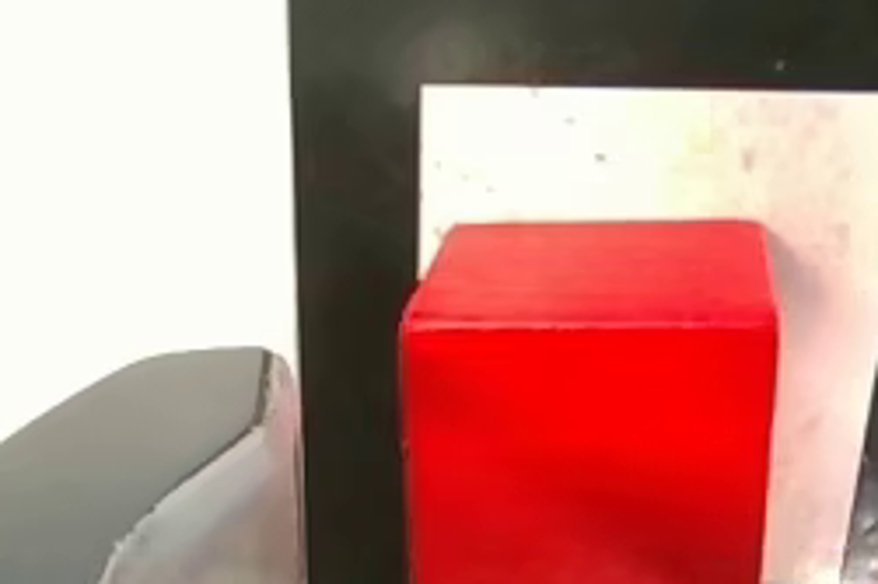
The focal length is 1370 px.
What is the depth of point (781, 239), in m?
0.177
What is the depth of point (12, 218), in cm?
20.4
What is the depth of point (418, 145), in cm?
18.4
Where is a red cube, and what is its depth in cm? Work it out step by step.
Position in the image: (582, 358)
Edge pixels: (404, 431), (767, 431)
Apparent size = 767 - 404 = 363 px
True size ≈ 4.0 cm
Distance from the camera = focal length · true size / apparent size = 1370 · 4.0 / 363 = 15.1 cm
